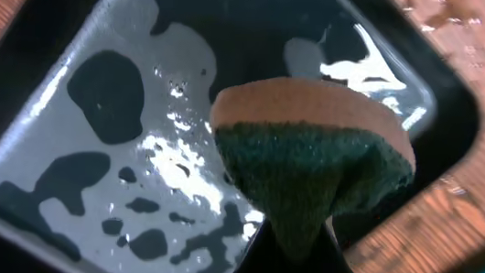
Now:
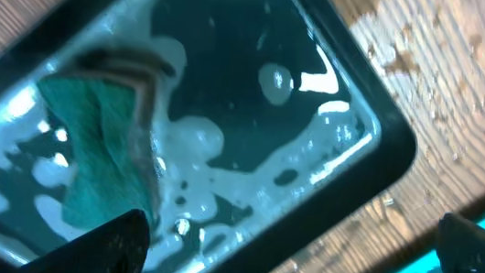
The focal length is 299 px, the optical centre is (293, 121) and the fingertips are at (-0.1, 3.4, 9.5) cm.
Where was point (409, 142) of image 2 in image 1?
[472, 110]
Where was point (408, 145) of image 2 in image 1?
[471, 114]
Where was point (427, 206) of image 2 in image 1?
out of view
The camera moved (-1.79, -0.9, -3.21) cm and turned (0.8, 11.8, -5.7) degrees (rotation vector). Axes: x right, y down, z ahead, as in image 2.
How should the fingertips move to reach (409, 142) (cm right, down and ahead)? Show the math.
Match in image 1: (472, 110)
Lens distortion: small
Corrected for the turn = (472, 110) rotated by (-0.8, -11.8, 5.7) degrees = (397, 128)
Disparity in y = 128 - 142 = -14 px
Pixels from centre = 128 - 121 = 7 px
Depth = (focal length · move down - pixels from centre · move ahead) / disparity = (299 · (-0.9) - 7 · (-3.21)) / (-14) = (-269.1 - (-22.47)) / (-14) = -246.63 / (-14) = 17.6 cm
Right of the camera = (x - centre x) · depth / focal length = (409 - 293) · 17.6 / 299 = 6.8 cm
Down from the camera = (y - centre y) · depth / focal length = (142 - 121) · 17.6 / 299 = 1.2 cm
From the fingertips = (right, down, depth) - fingertips = (6.8, 1.2, 17.6) - (-0.1, 3.4, 9.5) = (6.9, -2.2, 8.1) cm
Between the fingers? no
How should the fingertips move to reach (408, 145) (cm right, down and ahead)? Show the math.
Match in image 1: (471, 114)
Lens distortion: small, but the point shifts too little to triangulate reliably
Depth ≈ 18.6 cm
Right of the camera = (x - centre x) · depth / focal length = (408 - 293) · 18.6 / 299 = 7.2 cm
Down from the camera = (y - centre y) · depth / focal length = (145 - 121) · 18.6 / 299 = 1.5 cm
From the fingertips = (right, down, depth) - fingertips = (7.2, 1.5, 18.6) - (-0.1, 3.4, 9.5) = (7.3, -1.9, 9.1) cm
Between the fingers? no
